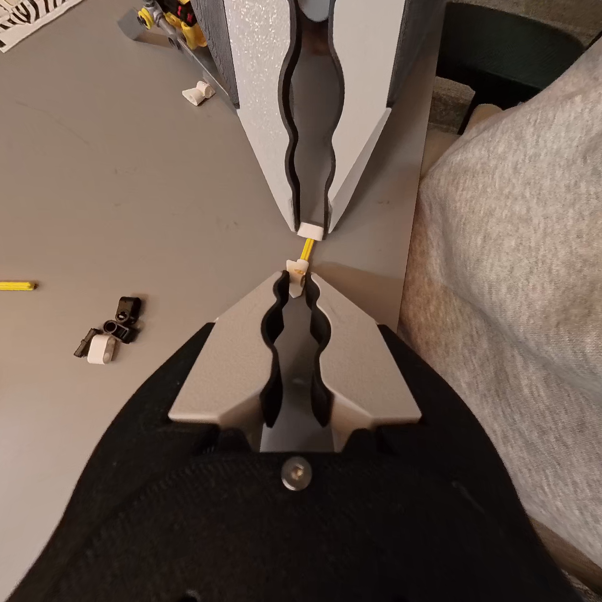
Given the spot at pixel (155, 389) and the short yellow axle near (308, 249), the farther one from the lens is the short yellow axle near (308, 249).
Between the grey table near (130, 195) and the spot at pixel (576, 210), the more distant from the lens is the grey table near (130, 195).
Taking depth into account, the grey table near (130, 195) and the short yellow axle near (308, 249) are 11.9 cm apart.
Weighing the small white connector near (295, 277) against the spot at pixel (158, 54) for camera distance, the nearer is the small white connector near (295, 277).
